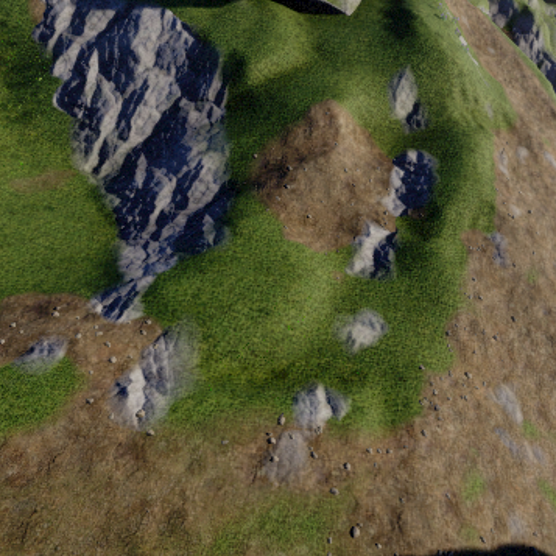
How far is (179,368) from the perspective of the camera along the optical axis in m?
21.6

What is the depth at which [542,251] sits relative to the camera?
29.2m

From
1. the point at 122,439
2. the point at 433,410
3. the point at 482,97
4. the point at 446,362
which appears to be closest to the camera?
the point at 122,439

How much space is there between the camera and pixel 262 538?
16704 millimetres

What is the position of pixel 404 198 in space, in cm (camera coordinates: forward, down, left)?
(3026, -495, -797)

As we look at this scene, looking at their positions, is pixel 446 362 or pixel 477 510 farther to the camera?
pixel 446 362

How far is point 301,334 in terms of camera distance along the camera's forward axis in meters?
23.7

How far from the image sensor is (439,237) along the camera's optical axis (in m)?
28.0

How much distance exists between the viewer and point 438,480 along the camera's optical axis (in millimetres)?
18960

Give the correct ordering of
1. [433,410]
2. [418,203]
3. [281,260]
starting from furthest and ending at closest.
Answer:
[418,203], [281,260], [433,410]

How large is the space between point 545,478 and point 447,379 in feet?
20.0

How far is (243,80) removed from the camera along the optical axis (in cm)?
3280

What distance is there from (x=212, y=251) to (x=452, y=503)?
51.7 feet

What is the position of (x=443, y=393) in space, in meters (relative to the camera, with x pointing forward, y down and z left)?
(22.22, 5.38, -7.73)

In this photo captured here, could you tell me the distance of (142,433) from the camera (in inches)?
737

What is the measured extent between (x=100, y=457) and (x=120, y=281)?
922 centimetres

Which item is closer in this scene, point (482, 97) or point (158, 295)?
point (158, 295)

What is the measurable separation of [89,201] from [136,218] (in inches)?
121

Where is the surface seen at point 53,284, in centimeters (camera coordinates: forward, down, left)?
(2510, 30, 1003)

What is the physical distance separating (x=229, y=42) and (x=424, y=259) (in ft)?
62.6

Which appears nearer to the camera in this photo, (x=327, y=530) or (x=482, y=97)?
(x=327, y=530)

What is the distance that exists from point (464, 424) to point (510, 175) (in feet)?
63.1

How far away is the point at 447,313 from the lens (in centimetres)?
2516
